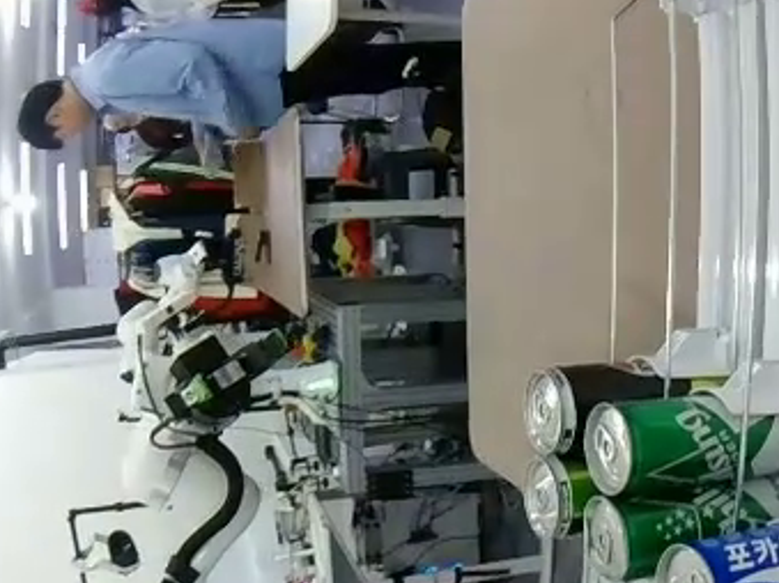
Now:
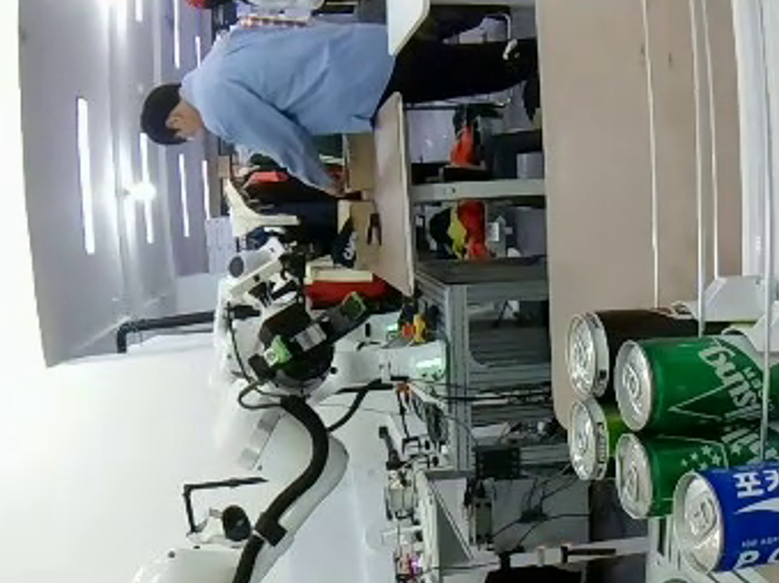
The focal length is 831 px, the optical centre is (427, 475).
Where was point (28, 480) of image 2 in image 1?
out of view
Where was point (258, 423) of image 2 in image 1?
[168, 461]
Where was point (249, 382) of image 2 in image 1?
[160, 419]
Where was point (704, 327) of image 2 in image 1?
[670, 385]
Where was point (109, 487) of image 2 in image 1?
out of view
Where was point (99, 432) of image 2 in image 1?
out of view
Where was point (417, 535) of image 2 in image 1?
[308, 559]
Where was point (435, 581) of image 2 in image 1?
out of view
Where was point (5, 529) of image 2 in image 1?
out of view
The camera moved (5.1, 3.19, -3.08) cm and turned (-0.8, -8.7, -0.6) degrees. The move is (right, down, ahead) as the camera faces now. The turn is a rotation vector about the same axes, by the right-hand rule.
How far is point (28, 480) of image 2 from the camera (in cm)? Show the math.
In image 1: out of view, so can't triangulate
Depth by eye ≈ 404.0 cm
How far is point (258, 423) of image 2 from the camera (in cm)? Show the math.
In image 1: (168, 461)
Lens distortion: too large to triangulate
Depth by eye ≈ 102.2 cm
